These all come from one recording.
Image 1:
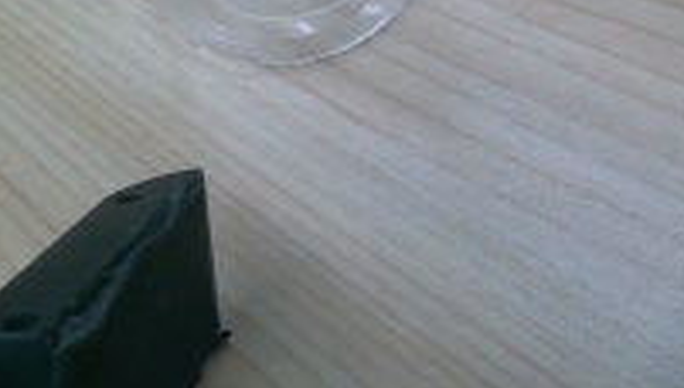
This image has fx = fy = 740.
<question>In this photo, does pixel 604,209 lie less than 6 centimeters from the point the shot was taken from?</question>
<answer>no</answer>
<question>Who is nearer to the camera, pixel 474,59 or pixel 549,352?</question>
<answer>pixel 549,352</answer>
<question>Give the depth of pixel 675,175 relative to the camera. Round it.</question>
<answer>approx. 11 centimeters</answer>
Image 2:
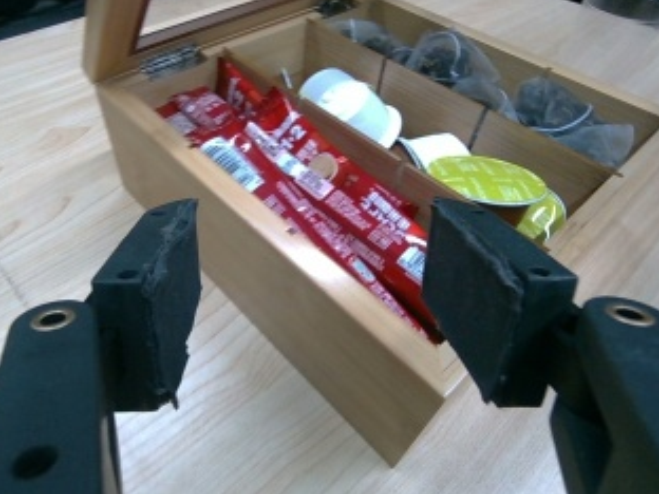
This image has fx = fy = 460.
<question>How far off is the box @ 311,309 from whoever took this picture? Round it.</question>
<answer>approx. 18 centimeters</answer>
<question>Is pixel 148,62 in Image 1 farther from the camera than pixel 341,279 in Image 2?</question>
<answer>no</answer>
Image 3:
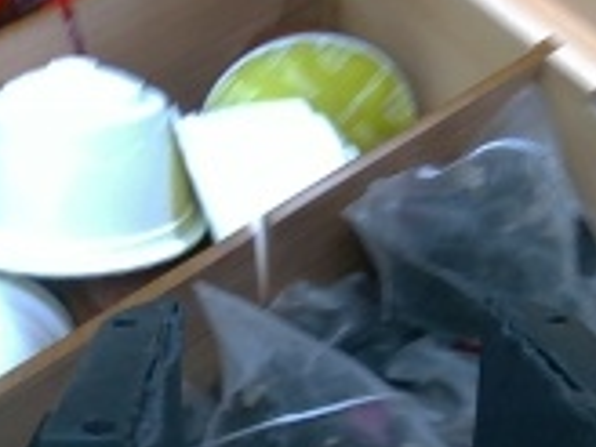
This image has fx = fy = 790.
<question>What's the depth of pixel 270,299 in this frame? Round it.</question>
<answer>approx. 15 centimeters</answer>
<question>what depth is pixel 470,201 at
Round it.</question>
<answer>approx. 14 centimeters</answer>
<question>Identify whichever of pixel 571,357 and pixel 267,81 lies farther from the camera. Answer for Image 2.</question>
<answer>pixel 267,81</answer>
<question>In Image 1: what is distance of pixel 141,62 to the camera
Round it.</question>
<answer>approx. 13 centimeters</answer>
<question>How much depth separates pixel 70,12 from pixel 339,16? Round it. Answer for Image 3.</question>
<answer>approx. 4 centimeters</answer>
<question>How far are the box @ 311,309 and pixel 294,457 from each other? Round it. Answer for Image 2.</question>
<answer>approx. 7 centimeters</answer>
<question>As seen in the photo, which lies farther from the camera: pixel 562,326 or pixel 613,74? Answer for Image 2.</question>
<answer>pixel 613,74</answer>
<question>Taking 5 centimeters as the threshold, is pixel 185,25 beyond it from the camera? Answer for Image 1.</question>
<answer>yes</answer>
